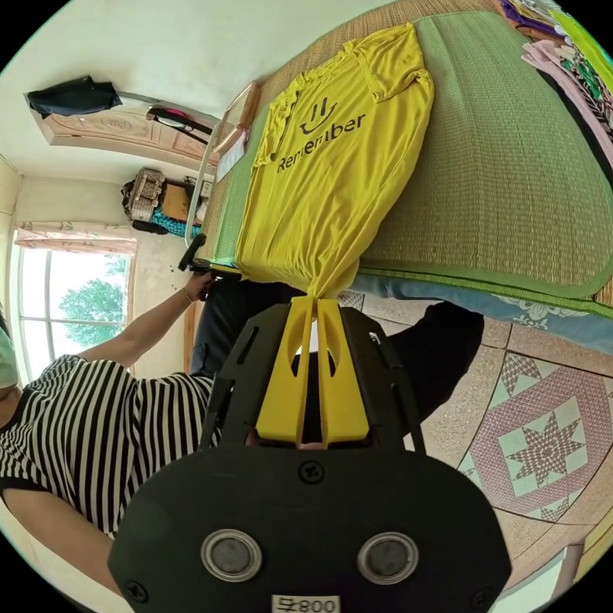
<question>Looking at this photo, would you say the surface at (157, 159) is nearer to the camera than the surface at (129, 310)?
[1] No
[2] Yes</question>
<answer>2</answer>
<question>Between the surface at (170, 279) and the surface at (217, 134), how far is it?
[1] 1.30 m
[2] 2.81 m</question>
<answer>2</answer>
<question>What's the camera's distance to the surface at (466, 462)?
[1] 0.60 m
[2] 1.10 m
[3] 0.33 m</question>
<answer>1</answer>
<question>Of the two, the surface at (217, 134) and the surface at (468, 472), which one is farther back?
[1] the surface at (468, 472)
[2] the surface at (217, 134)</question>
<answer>2</answer>
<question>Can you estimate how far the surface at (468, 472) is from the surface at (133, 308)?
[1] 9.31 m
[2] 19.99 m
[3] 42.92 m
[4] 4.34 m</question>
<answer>4</answer>
